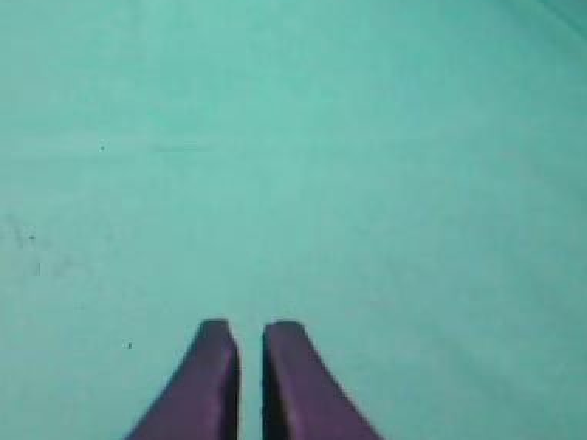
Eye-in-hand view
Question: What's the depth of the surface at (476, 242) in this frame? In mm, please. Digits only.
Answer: 341

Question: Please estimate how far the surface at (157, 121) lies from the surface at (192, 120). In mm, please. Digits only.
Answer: 20

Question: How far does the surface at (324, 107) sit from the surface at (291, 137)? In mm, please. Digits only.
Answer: 33

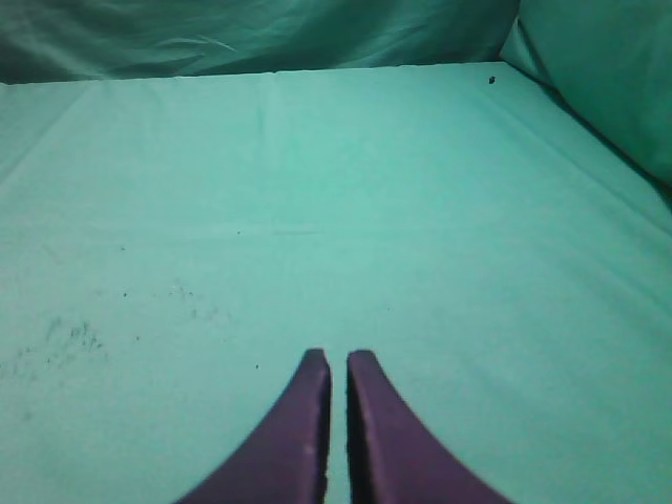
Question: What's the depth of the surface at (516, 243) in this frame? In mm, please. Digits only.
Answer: 374

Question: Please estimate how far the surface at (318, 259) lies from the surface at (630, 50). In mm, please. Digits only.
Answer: 312

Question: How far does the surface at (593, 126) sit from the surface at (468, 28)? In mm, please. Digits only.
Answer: 246

